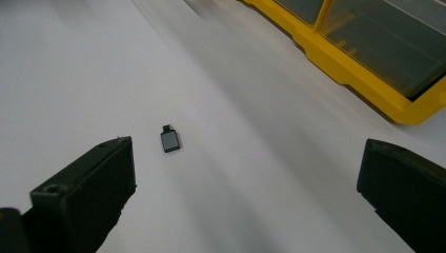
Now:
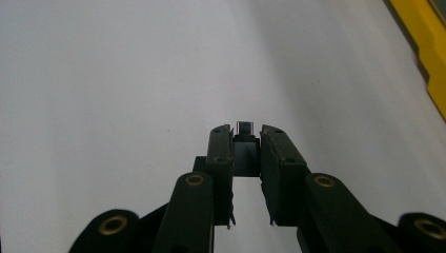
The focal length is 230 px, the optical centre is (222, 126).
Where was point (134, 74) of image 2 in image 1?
[98, 97]
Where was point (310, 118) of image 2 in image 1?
[237, 93]
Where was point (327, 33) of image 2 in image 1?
[234, 41]
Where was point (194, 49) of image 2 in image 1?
[142, 71]
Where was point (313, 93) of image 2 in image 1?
[235, 77]
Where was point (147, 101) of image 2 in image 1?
[112, 112]
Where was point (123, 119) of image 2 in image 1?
[95, 129]
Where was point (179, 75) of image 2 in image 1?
[134, 90]
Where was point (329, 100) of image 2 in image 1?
[247, 79]
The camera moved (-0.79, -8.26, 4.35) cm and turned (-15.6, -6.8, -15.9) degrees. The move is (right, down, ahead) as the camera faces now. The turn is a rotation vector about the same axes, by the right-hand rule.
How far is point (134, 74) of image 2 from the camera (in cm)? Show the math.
Same point in image 1: (98, 97)
Lens distortion: small
With the camera's turn undone = (98, 97) rotated by (15.6, 6.8, 15.9) degrees = (143, 2)
Parallax in y = 2 − 74 = -72 px
Pixels from centre = 2 − 126 = -124 px
Depth = (focal length × move down − pixels from centre × move ahead) / parallax = (230 × (-8.26) − (-124) × 4.35) / (-72) = (-1899.8 − (-539.4)) / (-72) = -1360.4 / (-72) = 18.9 cm
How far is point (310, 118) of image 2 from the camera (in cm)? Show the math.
Same point in image 1: (237, 93)
Lens distortion: small
With the camera's turn undone = (237, 93) rotated by (15.6, 6.8, 15.9) degrees = (285, 34)
Parallax in y = 34 − 118 = -84 px
Pixels from centre = 34 − 126 = -92 px
Depth = (focal length × move down − pixels from centre × move ahead) / parallax = (230 × (-8.26) − (-92) × 4.35) / (-84) = (-1899.8 − (-400.2)) / (-84) = -1499.6 / (-84) = 17.9 cm
